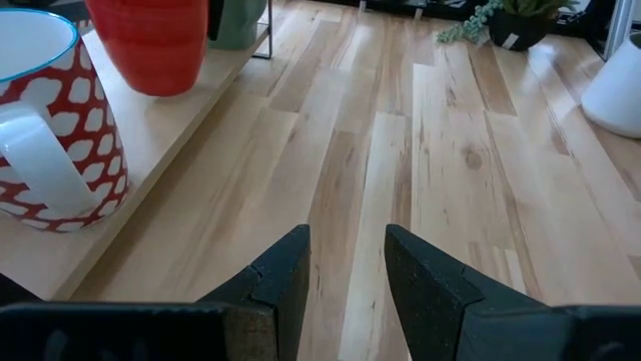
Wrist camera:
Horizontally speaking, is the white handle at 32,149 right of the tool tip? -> no
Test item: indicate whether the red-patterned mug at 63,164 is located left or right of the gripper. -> left
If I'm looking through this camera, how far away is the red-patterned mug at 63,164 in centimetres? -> 14.0cm
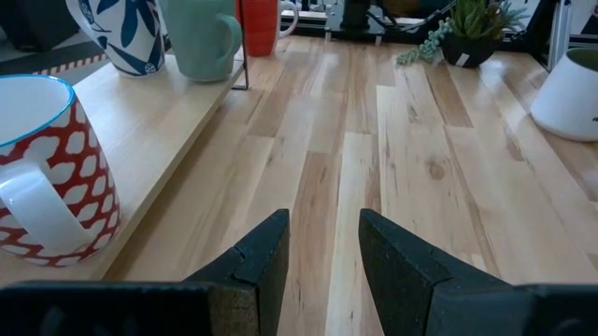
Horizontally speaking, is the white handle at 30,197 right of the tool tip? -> no
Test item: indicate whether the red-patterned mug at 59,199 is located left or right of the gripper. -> left
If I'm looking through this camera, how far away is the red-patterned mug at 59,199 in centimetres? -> 14.1cm
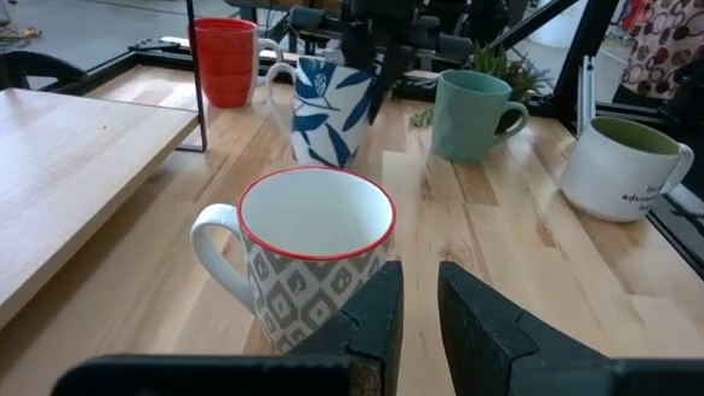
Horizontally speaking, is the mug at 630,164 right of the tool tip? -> yes
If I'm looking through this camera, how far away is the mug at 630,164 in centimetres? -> 39.3cm
